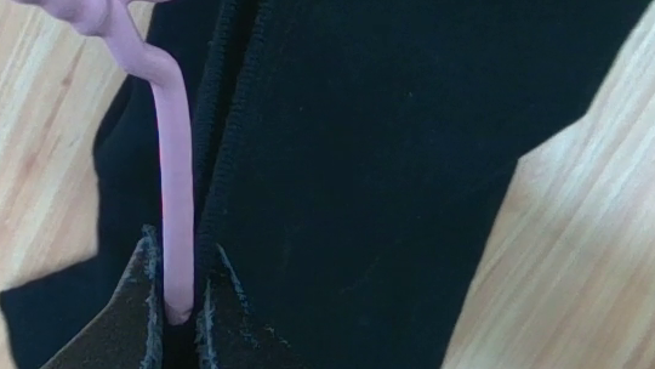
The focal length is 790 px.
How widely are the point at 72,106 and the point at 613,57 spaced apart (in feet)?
0.651

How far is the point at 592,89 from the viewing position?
11.20 inches

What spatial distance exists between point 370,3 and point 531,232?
100 millimetres

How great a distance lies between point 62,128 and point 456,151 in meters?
0.153

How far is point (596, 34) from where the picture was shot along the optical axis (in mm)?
279

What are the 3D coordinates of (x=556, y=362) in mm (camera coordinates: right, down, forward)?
(79, 63, 299)

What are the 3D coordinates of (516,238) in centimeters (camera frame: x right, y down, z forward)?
(6.5, 1.9, 29.5)

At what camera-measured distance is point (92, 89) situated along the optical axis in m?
0.303

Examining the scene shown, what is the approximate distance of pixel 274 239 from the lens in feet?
0.920

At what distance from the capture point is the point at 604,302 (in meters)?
0.295

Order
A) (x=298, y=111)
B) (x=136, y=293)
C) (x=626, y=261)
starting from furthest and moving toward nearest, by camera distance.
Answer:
1. (x=626, y=261)
2. (x=298, y=111)
3. (x=136, y=293)

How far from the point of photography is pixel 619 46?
0.926 ft

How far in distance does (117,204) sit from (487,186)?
5.41 inches

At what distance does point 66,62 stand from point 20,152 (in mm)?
43

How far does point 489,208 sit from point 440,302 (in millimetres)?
39

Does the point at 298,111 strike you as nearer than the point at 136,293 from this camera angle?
No

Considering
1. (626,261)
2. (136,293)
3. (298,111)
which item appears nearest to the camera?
(136,293)

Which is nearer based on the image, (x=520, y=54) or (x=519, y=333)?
(x=520, y=54)

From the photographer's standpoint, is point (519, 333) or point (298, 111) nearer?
point (298, 111)

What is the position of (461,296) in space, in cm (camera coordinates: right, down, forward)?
(4.7, 4.1, 29.9)

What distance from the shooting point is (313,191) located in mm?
279

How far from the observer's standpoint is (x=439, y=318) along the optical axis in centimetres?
29.9

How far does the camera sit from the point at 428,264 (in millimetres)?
296
